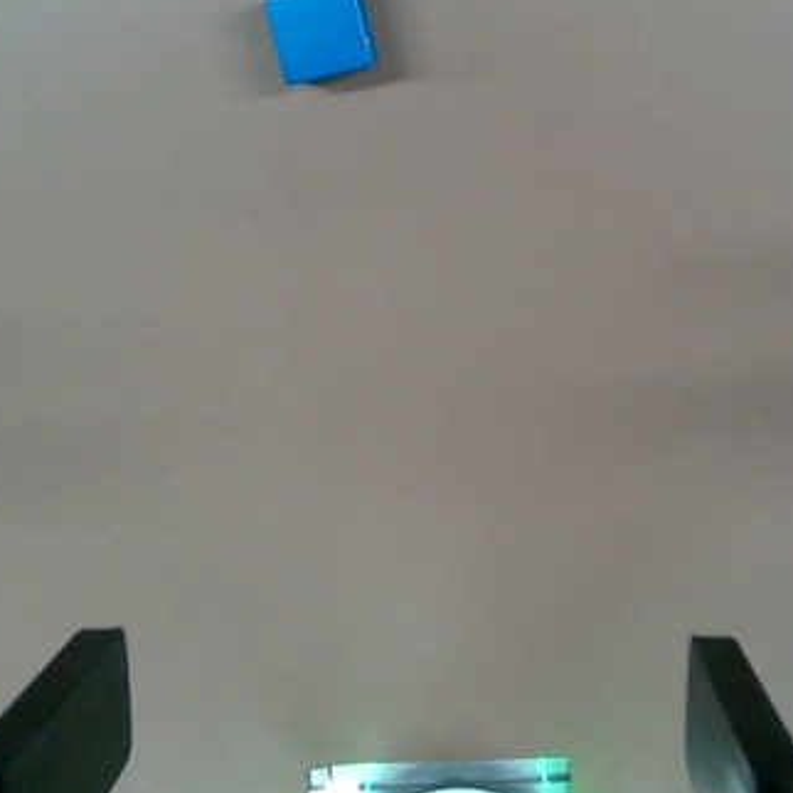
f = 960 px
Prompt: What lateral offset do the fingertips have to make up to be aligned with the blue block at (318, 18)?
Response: Left by 73 mm.

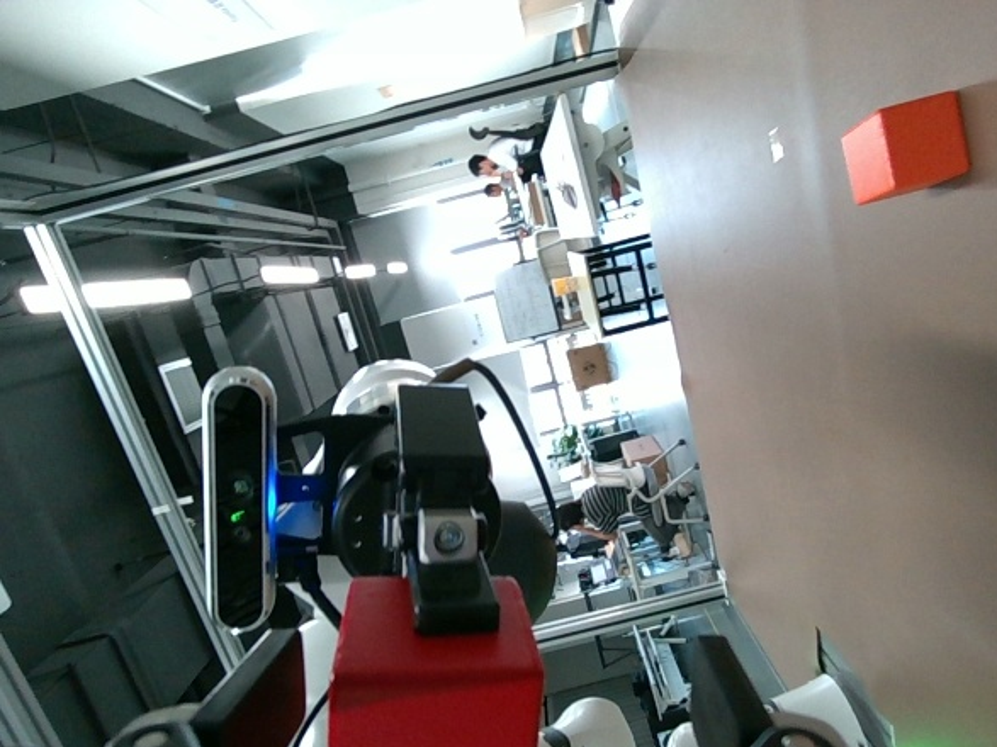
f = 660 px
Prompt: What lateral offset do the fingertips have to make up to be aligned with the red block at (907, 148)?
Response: Right by 228 mm.

